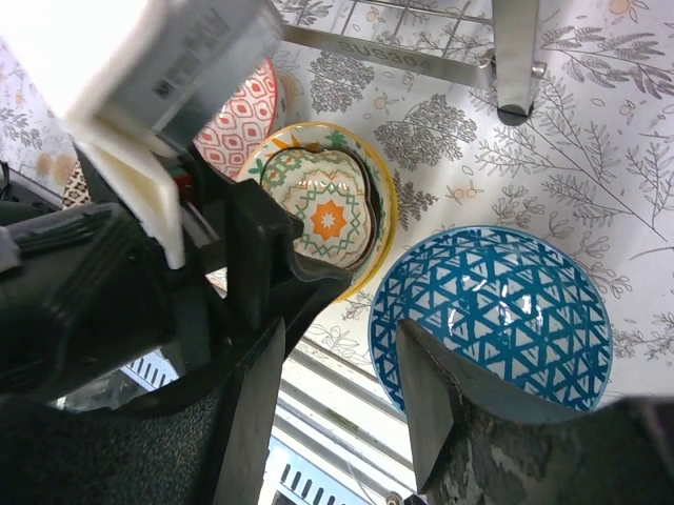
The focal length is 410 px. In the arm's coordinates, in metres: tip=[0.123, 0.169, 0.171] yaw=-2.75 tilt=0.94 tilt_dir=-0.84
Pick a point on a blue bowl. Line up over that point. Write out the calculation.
Blue bowl: at (503, 299)
Spot straight below the gripper: (407, 288)
Offset right in the picture ~ 0.049 m
Offset up in the picture ~ -0.007 m
Picture right, in the arm's axes = (cos(yaw), sin(yaw)) = (cos(-2.75), sin(-2.75)) = (-0.924, -0.382)
Picture up, in the arm's axes = (-sin(yaw), cos(yaw)) = (0.382, -0.924)
Move = offset right * picture right + offset up * picture up = 0.049 * (-0.924, -0.382) + (-0.007) * (0.382, -0.924) = (-0.048, -0.012) m
Target = tip + move = (0.123, 0.169) + (-0.048, -0.012) = (0.075, 0.157) m
Length of the move = sqrt((-0.048)**2 + (-0.012)**2) = 0.049 m
Lined up already (within 0.02 m)? 0.049 >= 0.02, so no
